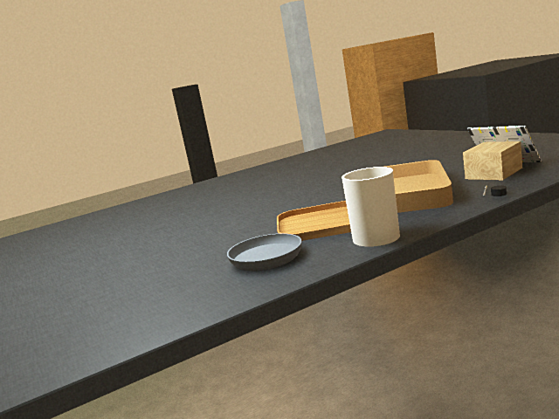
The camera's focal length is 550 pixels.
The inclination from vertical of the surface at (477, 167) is 0 deg.
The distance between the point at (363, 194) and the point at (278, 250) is 167mm.
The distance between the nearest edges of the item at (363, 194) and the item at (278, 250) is 79mm.
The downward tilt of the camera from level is 15 deg.
